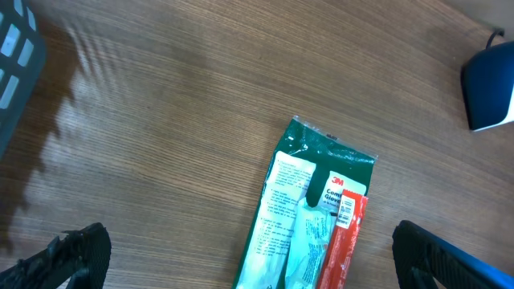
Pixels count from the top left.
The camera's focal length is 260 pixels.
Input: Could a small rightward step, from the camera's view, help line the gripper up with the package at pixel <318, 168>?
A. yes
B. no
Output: A.
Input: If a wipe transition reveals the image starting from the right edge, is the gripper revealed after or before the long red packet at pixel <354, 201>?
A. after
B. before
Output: A.
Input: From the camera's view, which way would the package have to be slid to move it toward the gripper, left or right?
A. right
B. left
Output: B.
